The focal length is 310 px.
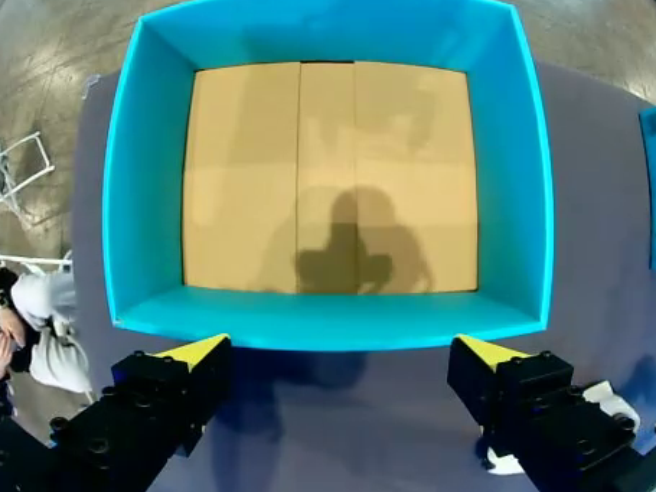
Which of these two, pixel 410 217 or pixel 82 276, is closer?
pixel 410 217

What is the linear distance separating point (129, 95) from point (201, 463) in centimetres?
52.5

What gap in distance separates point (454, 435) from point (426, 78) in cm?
48.8

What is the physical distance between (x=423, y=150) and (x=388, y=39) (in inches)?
5.29

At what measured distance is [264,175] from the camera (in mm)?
337

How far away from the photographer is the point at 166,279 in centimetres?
31.3

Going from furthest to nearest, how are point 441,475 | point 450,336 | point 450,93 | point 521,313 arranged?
point 441,475 > point 450,93 > point 521,313 > point 450,336

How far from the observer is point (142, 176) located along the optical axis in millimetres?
259

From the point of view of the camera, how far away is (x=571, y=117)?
316mm

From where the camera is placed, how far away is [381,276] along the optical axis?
13.32 inches

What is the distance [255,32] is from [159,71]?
0.11 metres

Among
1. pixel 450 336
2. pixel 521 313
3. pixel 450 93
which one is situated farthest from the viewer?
pixel 450 93

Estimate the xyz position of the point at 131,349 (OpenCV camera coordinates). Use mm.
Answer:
(-291, 158, 367)

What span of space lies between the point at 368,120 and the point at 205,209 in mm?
219

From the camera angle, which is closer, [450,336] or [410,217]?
[450,336]

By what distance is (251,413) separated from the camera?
0.36 meters

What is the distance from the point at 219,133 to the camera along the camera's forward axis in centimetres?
33.5

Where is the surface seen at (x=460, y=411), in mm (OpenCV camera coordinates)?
(180, 235, 352)

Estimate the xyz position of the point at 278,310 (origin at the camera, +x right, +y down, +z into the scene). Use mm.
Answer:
(-46, 61, 281)

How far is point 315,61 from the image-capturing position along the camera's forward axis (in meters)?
0.32

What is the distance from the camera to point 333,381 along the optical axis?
355 millimetres

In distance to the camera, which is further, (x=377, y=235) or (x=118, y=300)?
(x=377, y=235)

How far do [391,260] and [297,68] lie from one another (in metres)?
0.26
